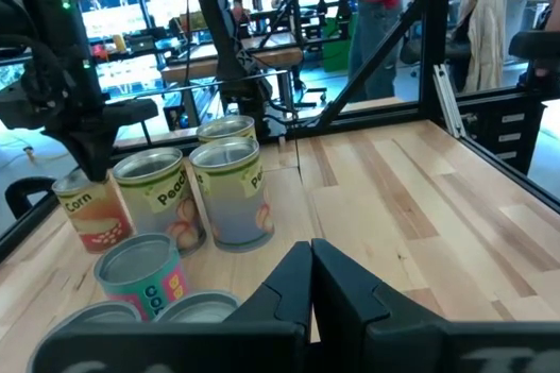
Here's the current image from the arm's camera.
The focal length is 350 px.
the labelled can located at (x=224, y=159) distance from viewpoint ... 33 cm
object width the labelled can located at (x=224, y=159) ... 6 cm
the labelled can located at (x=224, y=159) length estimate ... 12 cm
